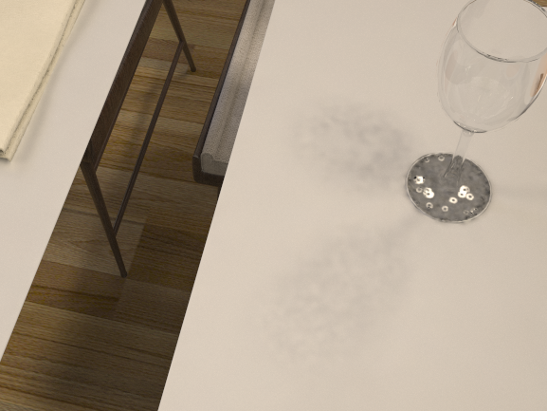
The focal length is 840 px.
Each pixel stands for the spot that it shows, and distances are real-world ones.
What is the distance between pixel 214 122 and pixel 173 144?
1.93ft

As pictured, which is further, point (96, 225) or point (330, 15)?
point (96, 225)

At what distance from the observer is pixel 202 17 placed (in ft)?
6.58

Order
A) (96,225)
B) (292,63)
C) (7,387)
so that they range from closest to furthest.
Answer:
(292,63) → (7,387) → (96,225)

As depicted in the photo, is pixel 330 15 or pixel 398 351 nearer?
pixel 398 351

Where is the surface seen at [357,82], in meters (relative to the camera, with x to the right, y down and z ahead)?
(0.09, -0.13, 0.92)

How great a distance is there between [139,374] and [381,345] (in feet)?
2.82

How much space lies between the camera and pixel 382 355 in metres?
0.76

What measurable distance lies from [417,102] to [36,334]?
958 mm

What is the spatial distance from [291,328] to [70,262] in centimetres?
97

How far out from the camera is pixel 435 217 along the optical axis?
32.9 inches

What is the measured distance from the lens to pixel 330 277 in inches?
31.5

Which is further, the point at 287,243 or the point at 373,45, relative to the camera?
the point at 373,45

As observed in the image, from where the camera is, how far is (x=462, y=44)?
0.66 meters

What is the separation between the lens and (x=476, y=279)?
0.80 meters

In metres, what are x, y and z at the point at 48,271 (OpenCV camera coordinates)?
(-0.44, 0.13, 1.64)

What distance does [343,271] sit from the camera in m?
0.80

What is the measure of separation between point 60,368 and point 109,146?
0.50m

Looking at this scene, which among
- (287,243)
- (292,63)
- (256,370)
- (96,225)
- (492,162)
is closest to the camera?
(256,370)

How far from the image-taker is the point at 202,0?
6.68 feet

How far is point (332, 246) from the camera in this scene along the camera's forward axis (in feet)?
2.68

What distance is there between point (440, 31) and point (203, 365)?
0.47 metres

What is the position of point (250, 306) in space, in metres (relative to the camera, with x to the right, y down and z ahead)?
(-0.02, 0.09, 0.78)
